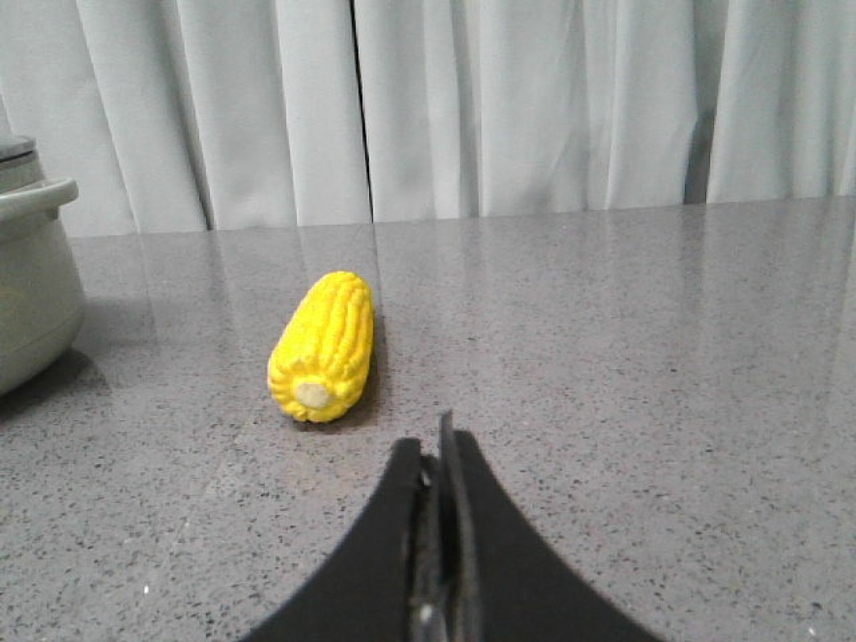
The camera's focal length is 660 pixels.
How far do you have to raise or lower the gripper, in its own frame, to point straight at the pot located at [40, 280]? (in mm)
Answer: 52 mm down.
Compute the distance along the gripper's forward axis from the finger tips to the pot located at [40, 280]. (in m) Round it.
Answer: 0.27 m.
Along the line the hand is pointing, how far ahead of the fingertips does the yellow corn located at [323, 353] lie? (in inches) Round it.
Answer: 8 in.
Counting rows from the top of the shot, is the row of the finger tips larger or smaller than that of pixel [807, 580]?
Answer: Smaller.
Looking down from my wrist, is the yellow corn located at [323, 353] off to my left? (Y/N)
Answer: Y.
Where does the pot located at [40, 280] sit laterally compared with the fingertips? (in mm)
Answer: 229 mm to the left.
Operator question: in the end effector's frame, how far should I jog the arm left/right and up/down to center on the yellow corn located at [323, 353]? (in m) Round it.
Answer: 0.06 m to the left, then 0.07 m down.
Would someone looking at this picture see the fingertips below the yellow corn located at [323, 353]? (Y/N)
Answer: Y.
